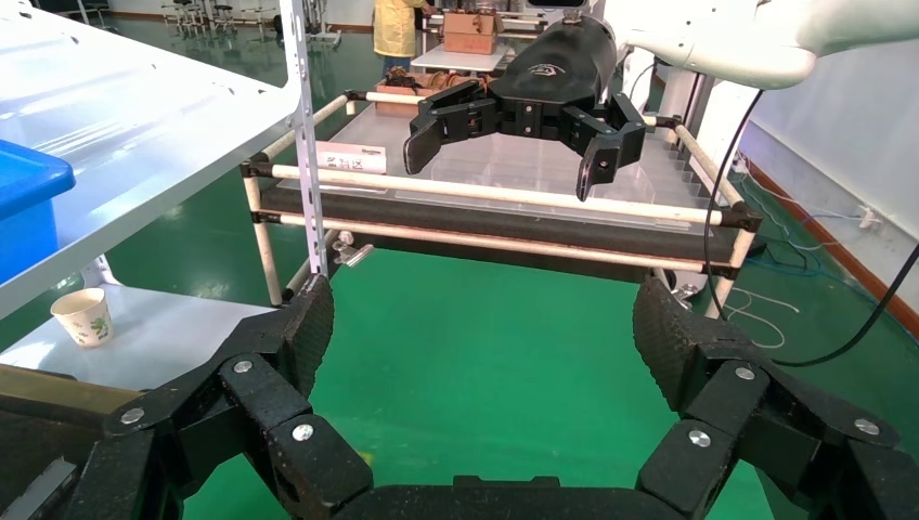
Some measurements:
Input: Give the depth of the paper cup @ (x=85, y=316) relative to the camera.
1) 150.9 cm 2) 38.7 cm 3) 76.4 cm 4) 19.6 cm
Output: 3) 76.4 cm
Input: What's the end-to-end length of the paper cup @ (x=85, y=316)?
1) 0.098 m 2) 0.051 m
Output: 1) 0.098 m
